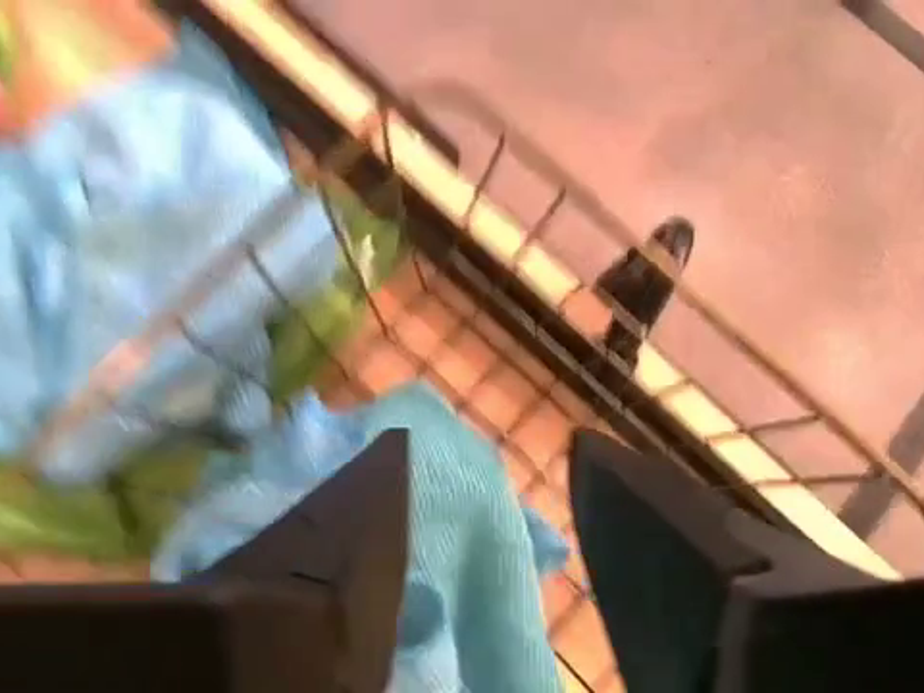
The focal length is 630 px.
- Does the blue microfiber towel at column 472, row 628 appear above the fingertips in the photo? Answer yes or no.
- No.
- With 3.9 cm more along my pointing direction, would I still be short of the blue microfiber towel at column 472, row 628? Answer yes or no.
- Yes.
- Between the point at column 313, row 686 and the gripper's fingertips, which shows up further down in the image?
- The point at column 313, row 686.
